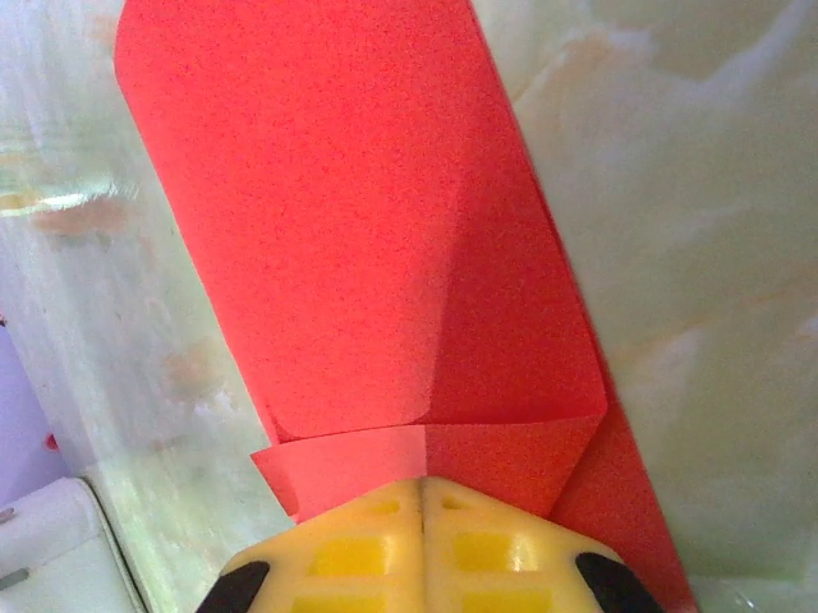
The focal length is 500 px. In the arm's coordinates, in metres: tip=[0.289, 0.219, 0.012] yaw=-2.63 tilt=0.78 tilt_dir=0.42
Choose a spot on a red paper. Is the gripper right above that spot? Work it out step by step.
Red paper: pixel (336, 150)
Going straight down, the gripper lands at: (429, 496)
Offset right in the picture ≈ -0.016 m
Offset up in the picture ≈ 0.063 m
Picture right, in the arm's axes = (cos(yaw), sin(yaw)) = (cos(-2.63), sin(-2.63)) = (-0.872, -0.490)
Picture up, in the arm's axes = (-sin(yaw), cos(yaw)) = (0.490, -0.872)
Move = offset right × picture right + offset up × picture up = -0.016 × (-0.872, -0.490) + 0.063 × (0.490, -0.872) = (0.045, -0.047) m
Target = tip + move = (0.289, 0.219) + (0.045, -0.047) = (0.334, 0.172) m
Length of the move = √(0.045² + (-0.047)²) = 0.065 m
Lined up (within 0.02 m)? 0.065 ≥ 0.02, so no
